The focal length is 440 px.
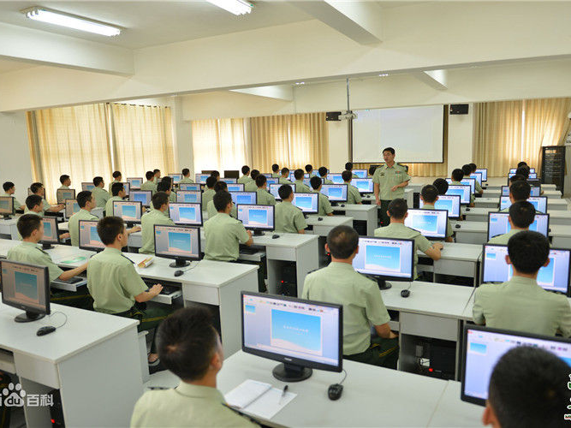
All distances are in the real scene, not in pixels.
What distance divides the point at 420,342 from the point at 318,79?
3888mm

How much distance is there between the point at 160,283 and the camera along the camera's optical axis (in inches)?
167

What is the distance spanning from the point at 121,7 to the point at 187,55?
1857 mm

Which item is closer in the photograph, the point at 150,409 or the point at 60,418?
the point at 150,409

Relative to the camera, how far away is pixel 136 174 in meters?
12.6

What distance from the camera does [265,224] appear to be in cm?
578

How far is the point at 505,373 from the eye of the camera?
1126 mm

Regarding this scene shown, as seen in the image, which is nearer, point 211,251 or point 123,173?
point 211,251

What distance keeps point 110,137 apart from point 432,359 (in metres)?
10.9

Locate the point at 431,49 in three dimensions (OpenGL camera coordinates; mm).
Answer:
(1707, 1933, -5161)

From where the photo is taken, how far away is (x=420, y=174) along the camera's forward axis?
13.8 meters

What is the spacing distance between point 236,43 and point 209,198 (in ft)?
11.2

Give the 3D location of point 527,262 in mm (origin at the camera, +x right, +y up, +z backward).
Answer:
(1239, -247, -2252)

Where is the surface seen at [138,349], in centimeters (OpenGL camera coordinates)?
(-99, -91, -295)

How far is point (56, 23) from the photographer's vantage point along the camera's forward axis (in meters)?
5.11

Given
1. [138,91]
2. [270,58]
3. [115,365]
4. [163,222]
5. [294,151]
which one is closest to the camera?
[115,365]

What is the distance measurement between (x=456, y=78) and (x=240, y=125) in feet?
26.9

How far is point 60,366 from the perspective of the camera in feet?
8.09

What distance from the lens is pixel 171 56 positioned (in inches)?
269

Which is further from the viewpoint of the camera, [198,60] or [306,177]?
[306,177]

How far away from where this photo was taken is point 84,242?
16.4 ft

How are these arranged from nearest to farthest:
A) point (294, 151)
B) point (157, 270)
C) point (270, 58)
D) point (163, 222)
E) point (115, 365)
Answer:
1. point (115, 365)
2. point (157, 270)
3. point (163, 222)
4. point (270, 58)
5. point (294, 151)

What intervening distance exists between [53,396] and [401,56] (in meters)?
4.89
